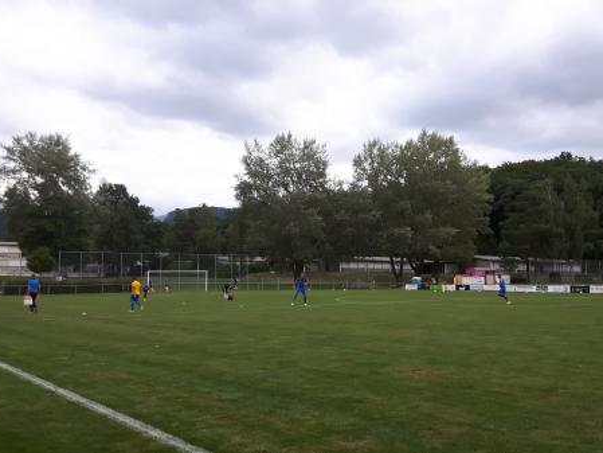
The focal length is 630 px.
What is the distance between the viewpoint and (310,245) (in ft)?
260

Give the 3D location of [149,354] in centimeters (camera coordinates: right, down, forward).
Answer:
(-331, 280, 1409)

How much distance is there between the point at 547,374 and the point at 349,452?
5924 millimetres

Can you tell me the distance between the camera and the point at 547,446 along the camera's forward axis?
6484mm

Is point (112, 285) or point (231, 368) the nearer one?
point (231, 368)

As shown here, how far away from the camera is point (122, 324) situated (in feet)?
73.3

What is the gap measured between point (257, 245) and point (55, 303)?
40904mm

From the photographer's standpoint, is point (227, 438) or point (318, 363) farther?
point (318, 363)

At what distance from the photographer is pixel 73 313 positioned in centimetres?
2863

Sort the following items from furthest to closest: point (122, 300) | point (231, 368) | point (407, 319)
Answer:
point (122, 300) → point (407, 319) → point (231, 368)

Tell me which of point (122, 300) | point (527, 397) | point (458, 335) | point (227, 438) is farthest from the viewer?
point (122, 300)

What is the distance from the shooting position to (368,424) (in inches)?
296

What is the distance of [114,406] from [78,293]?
5201cm

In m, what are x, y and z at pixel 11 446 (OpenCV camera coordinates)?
(-3.07, 2.34, 6.92)

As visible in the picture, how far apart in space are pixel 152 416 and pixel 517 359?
25.8ft

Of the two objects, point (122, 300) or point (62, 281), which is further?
point (62, 281)

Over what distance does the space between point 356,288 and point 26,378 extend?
62.0 m

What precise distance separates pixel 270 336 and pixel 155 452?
36.4 ft

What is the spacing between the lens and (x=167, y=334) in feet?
61.4

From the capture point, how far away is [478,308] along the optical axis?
31820 mm

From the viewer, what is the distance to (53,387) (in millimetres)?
10289

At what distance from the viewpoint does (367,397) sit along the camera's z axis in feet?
29.8

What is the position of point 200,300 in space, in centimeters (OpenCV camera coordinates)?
(-664, 490, 4239)
